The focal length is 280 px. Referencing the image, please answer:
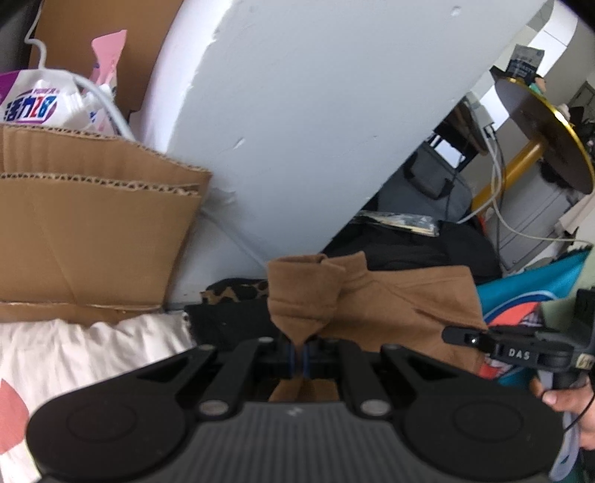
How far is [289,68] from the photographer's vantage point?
14.7 centimetres

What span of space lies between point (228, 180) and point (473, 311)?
25.3 centimetres

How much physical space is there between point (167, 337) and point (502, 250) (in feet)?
7.798

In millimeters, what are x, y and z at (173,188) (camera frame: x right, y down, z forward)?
(-76, -45, 156)

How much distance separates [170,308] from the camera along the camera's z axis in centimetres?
28.7

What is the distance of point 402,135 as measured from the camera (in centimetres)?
21.7

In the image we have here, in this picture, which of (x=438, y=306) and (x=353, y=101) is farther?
(x=438, y=306)

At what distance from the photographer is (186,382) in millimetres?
63

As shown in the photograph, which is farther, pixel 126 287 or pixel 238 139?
pixel 126 287

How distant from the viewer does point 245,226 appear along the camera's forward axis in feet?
0.856

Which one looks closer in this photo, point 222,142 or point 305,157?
point 222,142

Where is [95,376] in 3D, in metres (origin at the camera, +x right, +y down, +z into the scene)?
(-0.191, 0.115, 0.190)

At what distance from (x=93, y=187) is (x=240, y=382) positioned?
5.81 inches

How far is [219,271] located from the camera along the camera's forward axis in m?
0.290

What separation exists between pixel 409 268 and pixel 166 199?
285 mm

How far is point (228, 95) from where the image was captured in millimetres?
151

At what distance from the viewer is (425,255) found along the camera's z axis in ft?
1.130
